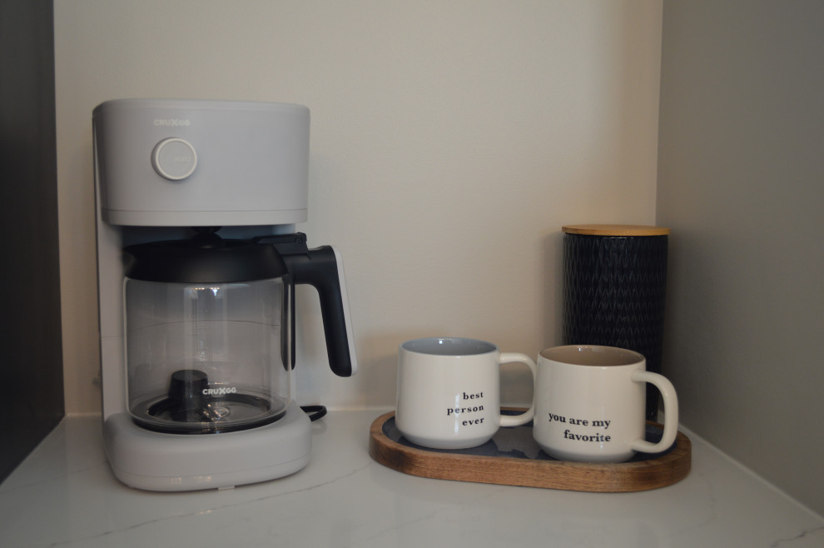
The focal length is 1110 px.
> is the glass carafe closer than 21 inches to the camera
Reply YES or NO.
NO
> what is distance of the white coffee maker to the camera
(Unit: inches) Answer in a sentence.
The range from the camera to the white coffee maker is 40.8 inches.
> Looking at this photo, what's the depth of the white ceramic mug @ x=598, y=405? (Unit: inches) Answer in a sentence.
In camera coordinates, the white ceramic mug @ x=598, y=405 has a depth of 37.5 inches.
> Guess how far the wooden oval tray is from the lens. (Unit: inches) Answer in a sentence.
From the viewpoint of this photo, the wooden oval tray is 38.0 inches away.
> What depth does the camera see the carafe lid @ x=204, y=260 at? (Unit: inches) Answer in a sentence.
The z-distance from the camera to the carafe lid @ x=204, y=260 is 37.4 inches.
